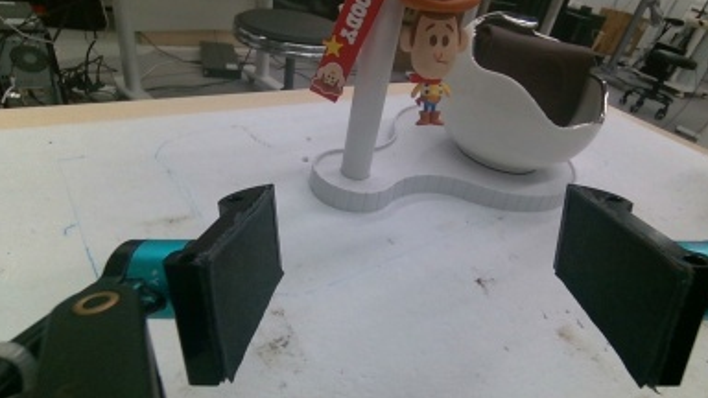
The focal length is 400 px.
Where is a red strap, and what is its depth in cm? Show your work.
Pixel: (347, 41)
Endpoints: (332, 31), (362, 44)
Apparent size = √((362 − 332)² + (44 − 31)²) = 33 px
True size ≈ 1.7 cm
Distance = focal length × true size / apparent size = 400 × 1.7 / 33 = 20.6 cm
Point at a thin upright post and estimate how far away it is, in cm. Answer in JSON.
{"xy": [373, 87], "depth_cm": 24.0}
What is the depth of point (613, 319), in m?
0.083
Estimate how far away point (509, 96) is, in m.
0.267
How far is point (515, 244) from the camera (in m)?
0.276
